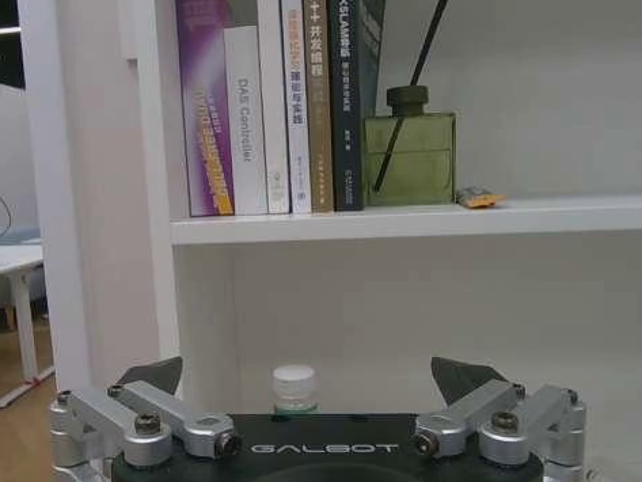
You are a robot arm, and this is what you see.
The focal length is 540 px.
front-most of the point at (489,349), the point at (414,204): The point at (414,204)
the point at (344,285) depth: 67.7 cm
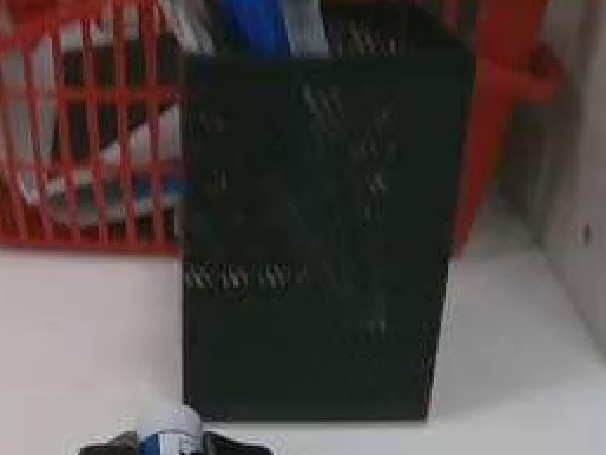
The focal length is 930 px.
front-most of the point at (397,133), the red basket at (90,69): The point at (397,133)
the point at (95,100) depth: 32.2 cm
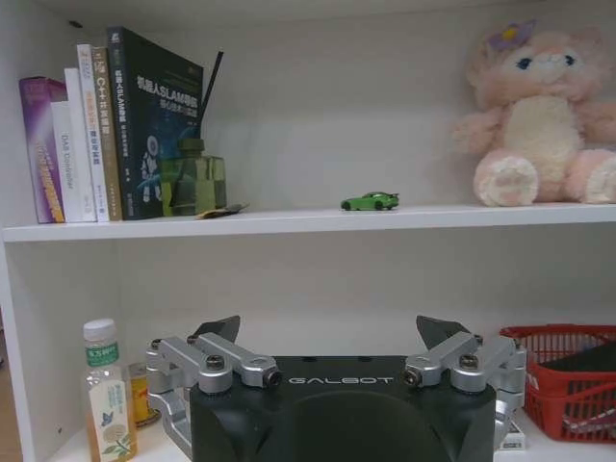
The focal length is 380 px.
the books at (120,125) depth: 50.8 cm
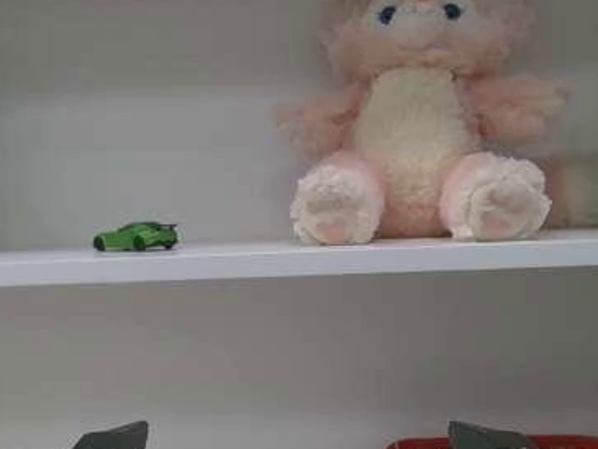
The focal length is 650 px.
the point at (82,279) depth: 47.1 cm
